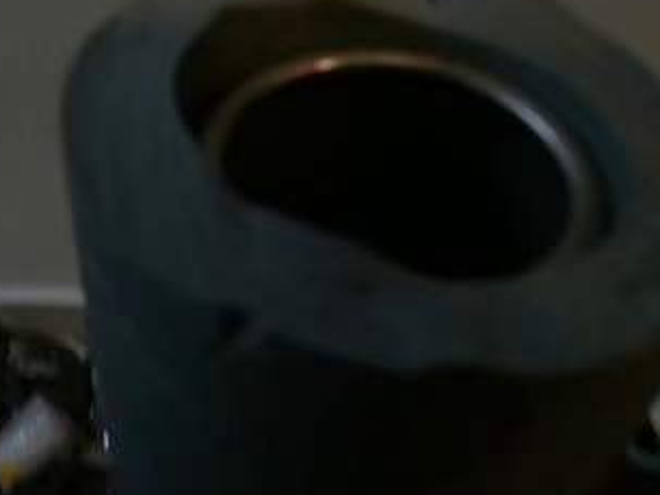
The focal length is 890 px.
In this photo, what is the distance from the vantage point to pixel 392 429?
0.146 ft

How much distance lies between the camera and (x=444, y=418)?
44 mm

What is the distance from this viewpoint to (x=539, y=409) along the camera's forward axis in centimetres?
4.5

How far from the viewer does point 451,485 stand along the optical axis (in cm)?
4.8

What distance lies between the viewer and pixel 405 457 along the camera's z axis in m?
0.05

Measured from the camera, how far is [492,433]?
0.05m

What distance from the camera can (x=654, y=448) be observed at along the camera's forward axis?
73.3 centimetres

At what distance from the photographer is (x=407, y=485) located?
0.05 m
